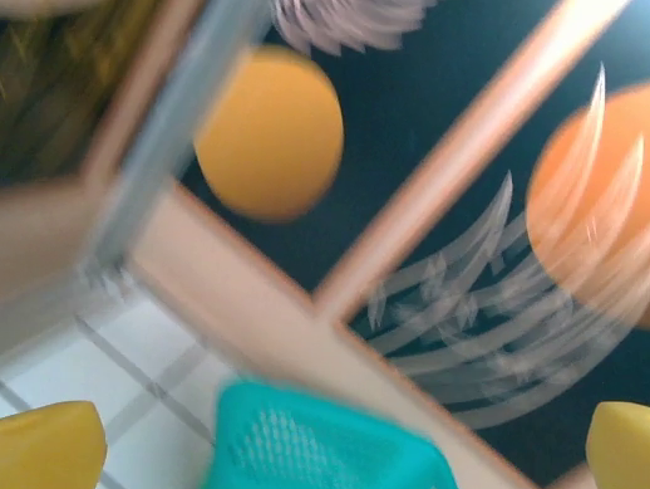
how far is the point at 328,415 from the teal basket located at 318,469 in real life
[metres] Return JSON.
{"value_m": 0.081}
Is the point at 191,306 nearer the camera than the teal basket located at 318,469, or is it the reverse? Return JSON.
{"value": "teal basket located at 318,469"}
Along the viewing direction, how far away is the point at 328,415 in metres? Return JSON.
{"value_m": 0.458}
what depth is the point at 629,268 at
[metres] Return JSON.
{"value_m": 0.460}
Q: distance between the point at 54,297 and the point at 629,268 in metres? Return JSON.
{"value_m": 0.574}
